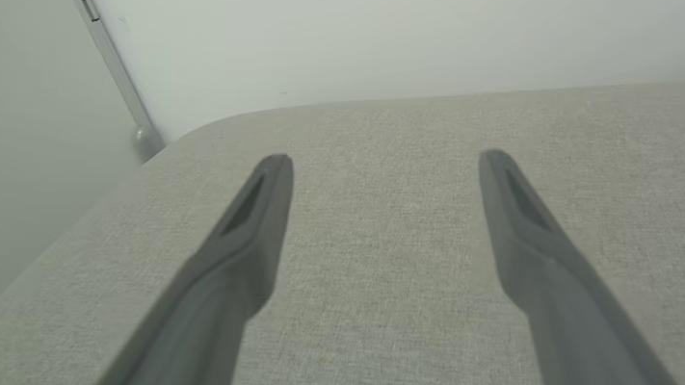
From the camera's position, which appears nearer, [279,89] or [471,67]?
[471,67]

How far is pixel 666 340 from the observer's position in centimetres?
19.7

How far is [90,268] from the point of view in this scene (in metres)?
0.366

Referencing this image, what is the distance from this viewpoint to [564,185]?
0.958 ft

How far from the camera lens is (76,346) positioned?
298 mm

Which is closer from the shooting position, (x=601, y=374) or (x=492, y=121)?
(x=601, y=374)

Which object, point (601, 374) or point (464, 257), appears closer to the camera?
point (601, 374)

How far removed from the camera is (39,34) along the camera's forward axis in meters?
0.710

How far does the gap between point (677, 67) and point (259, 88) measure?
606mm

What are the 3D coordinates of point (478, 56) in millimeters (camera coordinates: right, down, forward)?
(182, -184, 605)

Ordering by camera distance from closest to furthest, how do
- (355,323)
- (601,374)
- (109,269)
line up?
(601,374) → (355,323) → (109,269)

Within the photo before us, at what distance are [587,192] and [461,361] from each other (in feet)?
0.457

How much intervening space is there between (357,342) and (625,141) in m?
0.234

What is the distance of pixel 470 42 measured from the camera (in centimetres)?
59.9

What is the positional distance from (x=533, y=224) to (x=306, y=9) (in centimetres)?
64.1

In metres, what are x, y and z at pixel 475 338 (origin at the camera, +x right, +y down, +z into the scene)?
(0.063, 0.069, 0.226)

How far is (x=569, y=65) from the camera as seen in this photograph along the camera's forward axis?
56.9 cm

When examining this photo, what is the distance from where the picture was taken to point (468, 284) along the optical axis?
25.2 cm

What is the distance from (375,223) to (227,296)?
233mm

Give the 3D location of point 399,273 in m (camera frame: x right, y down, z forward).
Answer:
(0.032, 0.045, 0.270)

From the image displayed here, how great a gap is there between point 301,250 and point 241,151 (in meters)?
0.181

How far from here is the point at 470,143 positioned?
0.365 metres

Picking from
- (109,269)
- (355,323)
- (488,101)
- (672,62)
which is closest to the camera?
(355,323)
